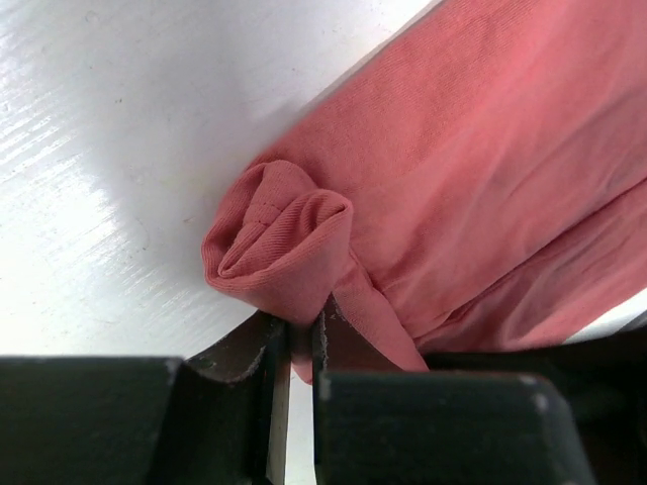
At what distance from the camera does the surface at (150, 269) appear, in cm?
13.0cm
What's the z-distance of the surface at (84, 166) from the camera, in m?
0.105m
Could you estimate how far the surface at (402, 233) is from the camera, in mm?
153mm
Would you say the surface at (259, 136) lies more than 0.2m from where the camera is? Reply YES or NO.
NO
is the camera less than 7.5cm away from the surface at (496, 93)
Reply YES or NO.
NO
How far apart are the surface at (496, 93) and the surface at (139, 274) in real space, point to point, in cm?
13.5cm
